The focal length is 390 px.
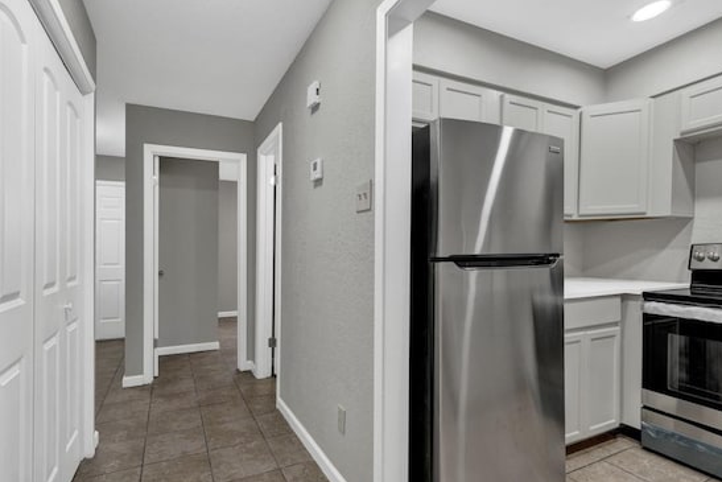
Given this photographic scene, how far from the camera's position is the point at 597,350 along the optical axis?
2.30 m

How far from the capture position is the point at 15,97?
116 centimetres

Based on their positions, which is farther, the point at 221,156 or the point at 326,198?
the point at 221,156

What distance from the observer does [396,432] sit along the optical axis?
57.7 inches

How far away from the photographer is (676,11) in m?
2.45

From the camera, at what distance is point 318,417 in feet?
6.93

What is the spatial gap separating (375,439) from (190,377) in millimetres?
2579

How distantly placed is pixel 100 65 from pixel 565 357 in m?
3.48

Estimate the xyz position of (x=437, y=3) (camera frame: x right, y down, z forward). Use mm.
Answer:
(418, -1316, 2201)

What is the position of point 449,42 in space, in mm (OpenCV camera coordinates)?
(504, -1141, 2290)

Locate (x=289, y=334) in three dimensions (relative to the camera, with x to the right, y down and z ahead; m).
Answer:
(-0.49, 0.65, 2.62)

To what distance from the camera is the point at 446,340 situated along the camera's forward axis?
1.48 meters

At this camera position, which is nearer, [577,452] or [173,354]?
[577,452]

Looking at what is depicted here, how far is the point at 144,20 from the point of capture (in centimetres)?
213

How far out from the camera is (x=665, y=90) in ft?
8.96

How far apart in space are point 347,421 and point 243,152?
274cm

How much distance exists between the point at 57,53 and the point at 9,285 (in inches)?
42.9

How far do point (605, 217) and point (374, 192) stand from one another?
6.76ft

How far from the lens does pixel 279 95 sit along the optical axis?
115 inches

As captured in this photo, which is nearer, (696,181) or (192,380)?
(696,181)

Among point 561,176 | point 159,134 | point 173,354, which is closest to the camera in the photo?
point 561,176

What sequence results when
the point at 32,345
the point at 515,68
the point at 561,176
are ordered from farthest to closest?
the point at 515,68, the point at 561,176, the point at 32,345

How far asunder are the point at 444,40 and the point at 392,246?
146cm
